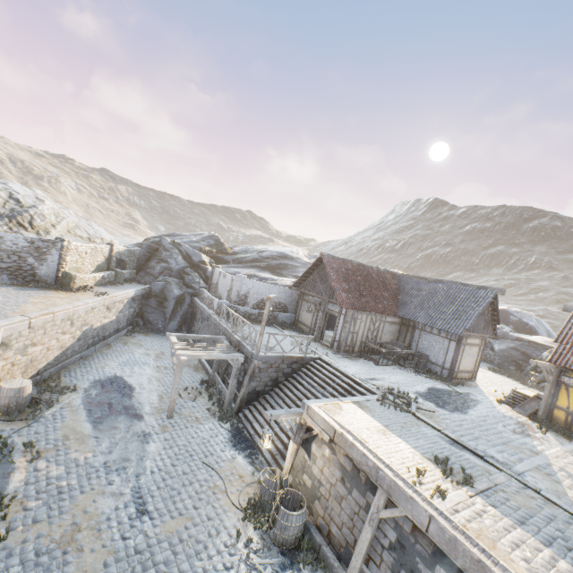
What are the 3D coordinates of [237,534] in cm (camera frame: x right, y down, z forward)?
(-141, 716, 826)

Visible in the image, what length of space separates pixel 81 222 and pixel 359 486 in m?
35.9

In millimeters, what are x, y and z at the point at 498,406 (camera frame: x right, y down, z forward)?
(10942, 6176, 14805)

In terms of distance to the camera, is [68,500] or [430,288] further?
[430,288]

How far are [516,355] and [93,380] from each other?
3152cm

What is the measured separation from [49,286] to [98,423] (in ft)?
36.0

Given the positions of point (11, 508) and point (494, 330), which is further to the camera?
point (494, 330)

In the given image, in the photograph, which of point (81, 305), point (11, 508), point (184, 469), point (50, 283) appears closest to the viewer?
point (11, 508)

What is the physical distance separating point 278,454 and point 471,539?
24.2ft

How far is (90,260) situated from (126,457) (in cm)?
1665

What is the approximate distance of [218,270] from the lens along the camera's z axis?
82.6ft

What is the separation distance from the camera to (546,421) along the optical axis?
13.4m

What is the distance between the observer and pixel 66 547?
7066 mm

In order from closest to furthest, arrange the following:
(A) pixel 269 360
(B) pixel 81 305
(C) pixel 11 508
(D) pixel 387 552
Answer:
(D) pixel 387 552 → (C) pixel 11 508 → (A) pixel 269 360 → (B) pixel 81 305

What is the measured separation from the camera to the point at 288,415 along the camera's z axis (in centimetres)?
995

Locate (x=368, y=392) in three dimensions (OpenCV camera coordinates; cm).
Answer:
(374, 485, 1309)

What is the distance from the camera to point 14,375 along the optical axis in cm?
1203

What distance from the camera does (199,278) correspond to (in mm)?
27594

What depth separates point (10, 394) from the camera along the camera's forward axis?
10898mm

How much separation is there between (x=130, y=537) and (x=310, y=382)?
9065 mm

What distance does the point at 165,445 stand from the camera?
37.1 ft

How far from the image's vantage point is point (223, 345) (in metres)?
15.3

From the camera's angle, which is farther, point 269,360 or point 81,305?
point 81,305
